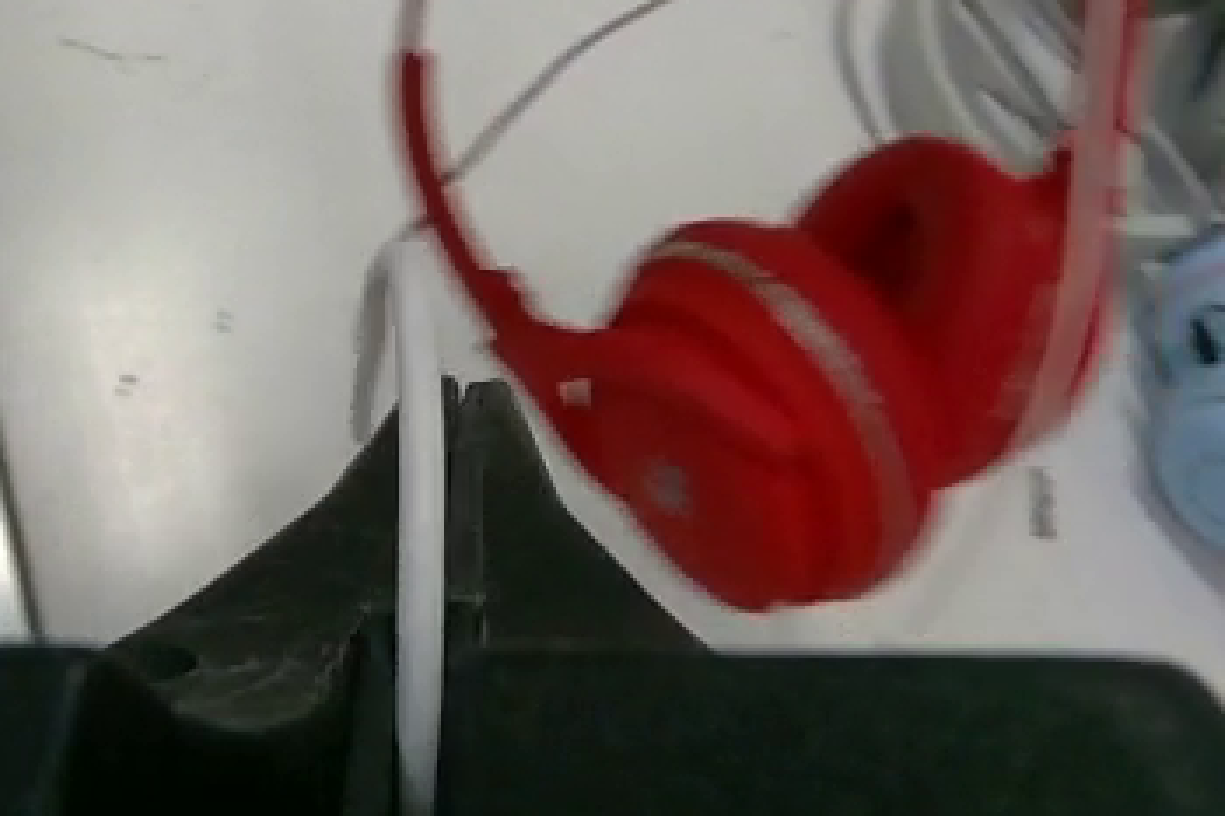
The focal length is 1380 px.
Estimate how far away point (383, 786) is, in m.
0.044
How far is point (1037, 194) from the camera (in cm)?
29.6
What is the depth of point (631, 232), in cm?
56.9
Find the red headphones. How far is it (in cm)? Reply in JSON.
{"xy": [782, 390], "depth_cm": 26.9}
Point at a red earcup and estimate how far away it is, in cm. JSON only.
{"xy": [757, 313], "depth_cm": 27.6}
